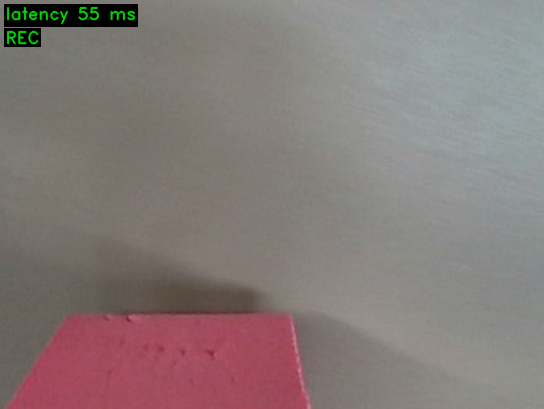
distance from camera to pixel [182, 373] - 14.1 cm
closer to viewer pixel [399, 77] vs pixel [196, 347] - pixel [196, 347]
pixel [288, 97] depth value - 18.5 cm
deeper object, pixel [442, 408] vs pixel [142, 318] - pixel [442, 408]
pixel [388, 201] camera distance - 19.2 cm
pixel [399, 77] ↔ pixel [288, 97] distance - 3.0 cm
